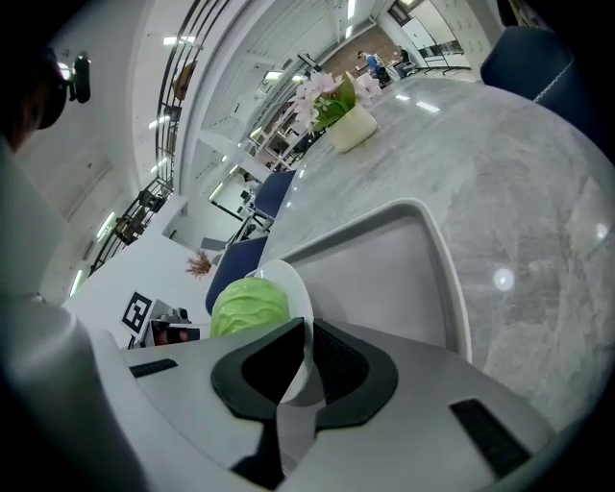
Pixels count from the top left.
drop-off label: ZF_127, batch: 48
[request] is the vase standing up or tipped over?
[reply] The vase is standing upright on the table.
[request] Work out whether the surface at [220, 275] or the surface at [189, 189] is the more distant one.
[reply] surface at [189, 189]
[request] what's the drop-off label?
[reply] ZF_127
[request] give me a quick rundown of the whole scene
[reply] A gripper with black fingers is over a grey marbled table, next to a light grey tray and a white dish with something bright green on it. Pink flowers in a pale vase sit further back, with dark blue chairs around the table. Behind that is a bright, white indoor space with ceiling lights, railings and a few people.
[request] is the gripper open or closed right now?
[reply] Looks closed or nearly closed
